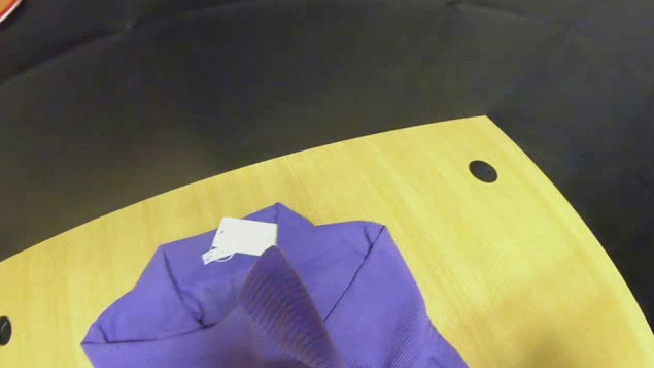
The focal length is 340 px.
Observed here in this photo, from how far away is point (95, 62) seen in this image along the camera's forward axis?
0.245 meters

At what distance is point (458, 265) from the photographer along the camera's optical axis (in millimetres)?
402

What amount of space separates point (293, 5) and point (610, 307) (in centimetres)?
64.6

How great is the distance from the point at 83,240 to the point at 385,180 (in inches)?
18.65

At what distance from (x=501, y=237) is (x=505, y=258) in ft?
0.124

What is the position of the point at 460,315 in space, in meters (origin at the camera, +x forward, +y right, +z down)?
(0.354, 0.168, 0.179)

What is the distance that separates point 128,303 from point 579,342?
632 millimetres

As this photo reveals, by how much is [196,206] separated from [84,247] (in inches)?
7.74

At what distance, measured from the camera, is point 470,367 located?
30.7 cm

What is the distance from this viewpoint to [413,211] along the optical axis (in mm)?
452

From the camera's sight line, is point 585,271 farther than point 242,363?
Yes

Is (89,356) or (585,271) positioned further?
(585,271)

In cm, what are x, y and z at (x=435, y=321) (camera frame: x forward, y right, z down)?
(35.0, 13.2, 18.3)

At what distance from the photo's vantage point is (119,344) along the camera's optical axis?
0.981 feet

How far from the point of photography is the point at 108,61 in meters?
0.253

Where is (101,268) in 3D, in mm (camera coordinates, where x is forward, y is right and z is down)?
(375, -323, 115)

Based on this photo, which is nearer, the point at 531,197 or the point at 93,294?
the point at 93,294

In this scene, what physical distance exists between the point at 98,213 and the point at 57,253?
10.6 cm

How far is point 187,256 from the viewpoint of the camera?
39.0 cm

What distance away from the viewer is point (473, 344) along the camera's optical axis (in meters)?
0.327

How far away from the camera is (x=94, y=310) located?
1.102 feet
